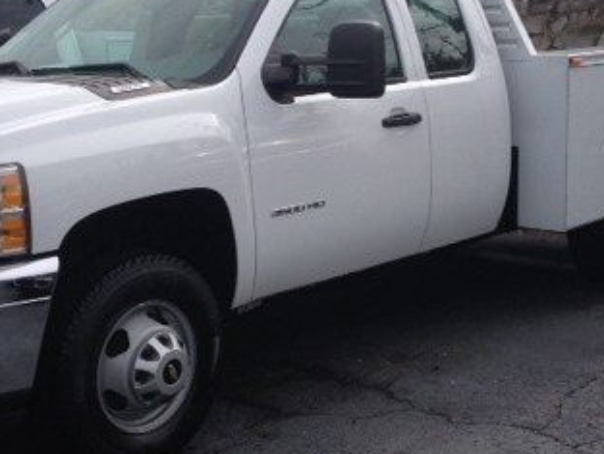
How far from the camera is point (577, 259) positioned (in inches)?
300

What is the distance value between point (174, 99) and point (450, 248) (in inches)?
86.3

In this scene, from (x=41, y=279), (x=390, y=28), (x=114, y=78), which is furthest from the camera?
(x=390, y=28)

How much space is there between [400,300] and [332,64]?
8.36 feet

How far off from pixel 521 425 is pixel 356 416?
0.70 meters

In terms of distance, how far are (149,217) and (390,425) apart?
136 centimetres

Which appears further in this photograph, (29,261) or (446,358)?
(446,358)

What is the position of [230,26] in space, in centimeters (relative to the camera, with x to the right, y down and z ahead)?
(-30, -86, 540)

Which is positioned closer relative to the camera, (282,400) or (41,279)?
(41,279)

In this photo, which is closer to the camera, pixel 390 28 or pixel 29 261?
pixel 29 261

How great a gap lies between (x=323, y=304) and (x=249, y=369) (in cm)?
132

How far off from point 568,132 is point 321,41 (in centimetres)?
157

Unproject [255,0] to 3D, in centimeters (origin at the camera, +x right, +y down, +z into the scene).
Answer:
(-20, -98, 550)

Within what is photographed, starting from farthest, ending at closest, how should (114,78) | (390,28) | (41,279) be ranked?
(390,28) > (114,78) > (41,279)

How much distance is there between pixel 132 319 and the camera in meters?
4.62

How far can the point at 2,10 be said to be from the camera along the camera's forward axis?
915 centimetres

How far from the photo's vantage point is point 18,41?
19.7ft

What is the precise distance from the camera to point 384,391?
575 cm

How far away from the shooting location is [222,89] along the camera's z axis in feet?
16.5

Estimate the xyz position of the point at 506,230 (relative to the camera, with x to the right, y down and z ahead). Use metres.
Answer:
(1.10, 0.02, 6.80)

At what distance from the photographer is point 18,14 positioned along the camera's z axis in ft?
30.4

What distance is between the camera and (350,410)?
5.49m

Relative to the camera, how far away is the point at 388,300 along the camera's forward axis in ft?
24.4
